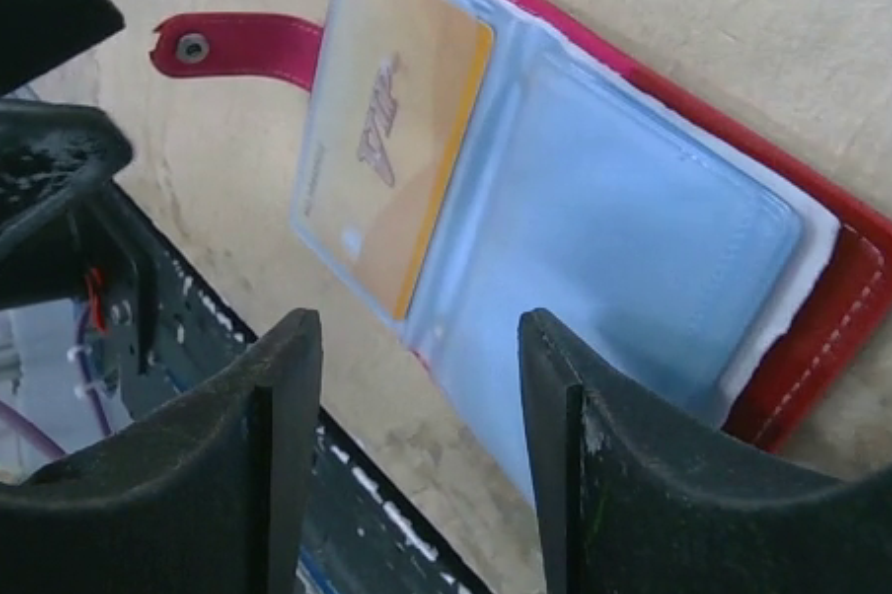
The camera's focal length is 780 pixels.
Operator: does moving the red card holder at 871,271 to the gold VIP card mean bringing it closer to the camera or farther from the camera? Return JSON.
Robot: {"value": "farther"}
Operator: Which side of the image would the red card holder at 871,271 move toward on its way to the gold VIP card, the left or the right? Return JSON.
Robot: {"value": "left"}
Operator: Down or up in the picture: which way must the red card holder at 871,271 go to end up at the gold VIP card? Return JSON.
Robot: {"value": "up"}
